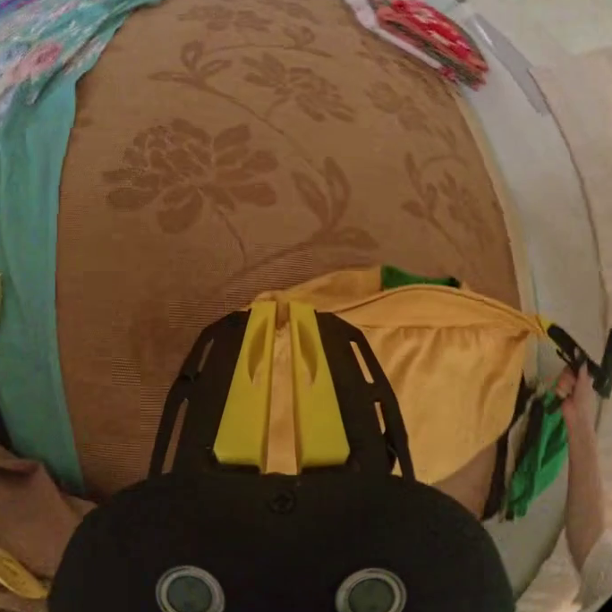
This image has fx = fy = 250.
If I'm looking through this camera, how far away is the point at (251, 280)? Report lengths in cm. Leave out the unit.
26.6
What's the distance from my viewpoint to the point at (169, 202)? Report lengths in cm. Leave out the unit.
23.6
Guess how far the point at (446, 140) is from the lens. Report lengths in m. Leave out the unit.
0.506
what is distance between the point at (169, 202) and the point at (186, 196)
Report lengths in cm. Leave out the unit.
2.0
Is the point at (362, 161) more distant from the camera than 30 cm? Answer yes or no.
Yes.
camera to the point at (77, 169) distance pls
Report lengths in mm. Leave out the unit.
184
